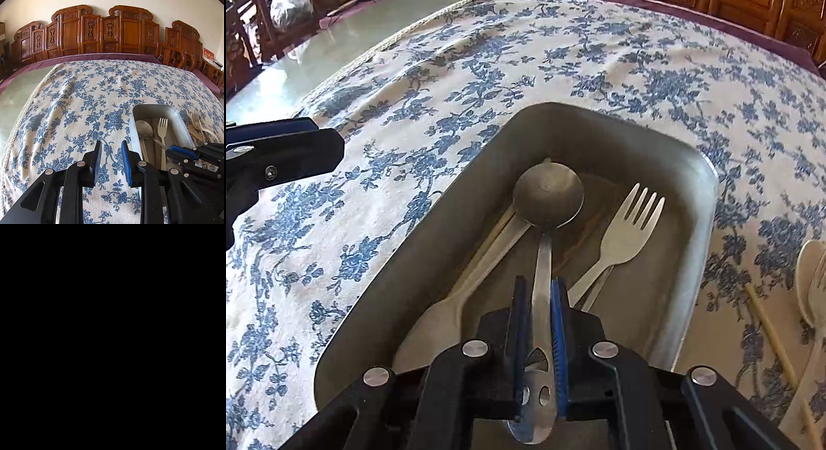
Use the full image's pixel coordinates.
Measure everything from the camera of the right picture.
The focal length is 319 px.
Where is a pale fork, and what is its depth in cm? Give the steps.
Location: (626, 230)
Opposite edges: (600, 241), (630, 259)
Size in the image = √((630 − 600)² + (259 − 241)²) = 35 px
Physical size ≈ 2.0 cm
Distance = focal length × physical size / size in the image = 319 × 2.0 / 35 = 18.2 cm
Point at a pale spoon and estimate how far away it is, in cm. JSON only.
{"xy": [443, 321], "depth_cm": 14.4}
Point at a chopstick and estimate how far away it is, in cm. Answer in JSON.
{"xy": [771, 336], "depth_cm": 14.3}
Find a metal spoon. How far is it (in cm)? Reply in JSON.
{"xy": [547, 223], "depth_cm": 17.7}
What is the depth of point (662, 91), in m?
0.298
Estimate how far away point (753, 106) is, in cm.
29.0
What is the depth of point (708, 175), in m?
0.154
